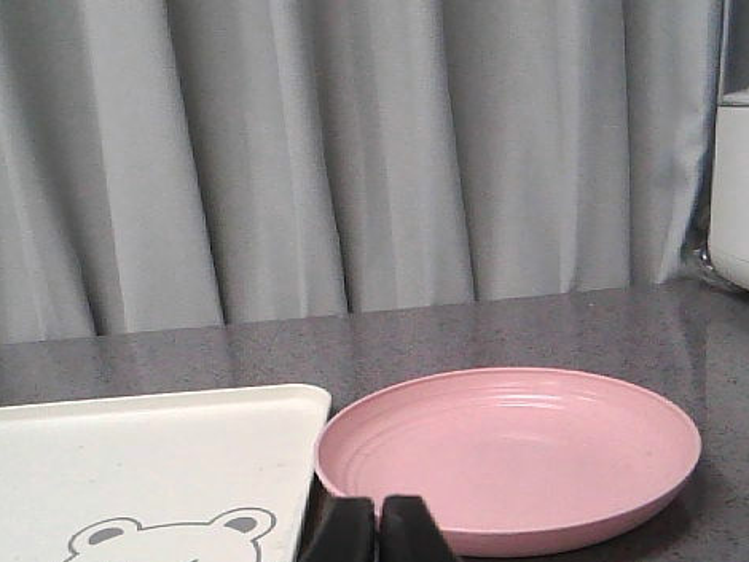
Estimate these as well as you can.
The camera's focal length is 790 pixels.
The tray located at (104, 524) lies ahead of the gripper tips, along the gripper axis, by 0.258 metres.
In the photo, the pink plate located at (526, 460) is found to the right of the gripper.
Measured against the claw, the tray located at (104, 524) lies left.
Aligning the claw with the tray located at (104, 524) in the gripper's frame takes 0.142 metres to the left and 0.161 metres down.
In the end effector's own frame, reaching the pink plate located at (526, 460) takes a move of 0.084 metres to the right, 0.139 metres down and 0.283 metres forward.
